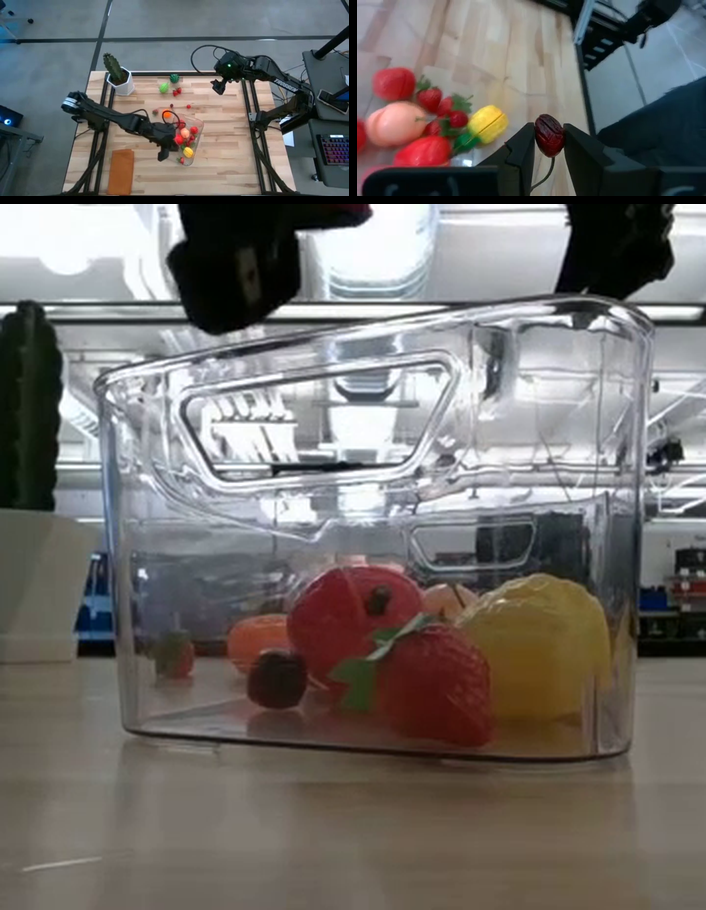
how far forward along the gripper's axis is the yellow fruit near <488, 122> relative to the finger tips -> 117 mm
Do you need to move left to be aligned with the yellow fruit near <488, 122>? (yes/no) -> yes
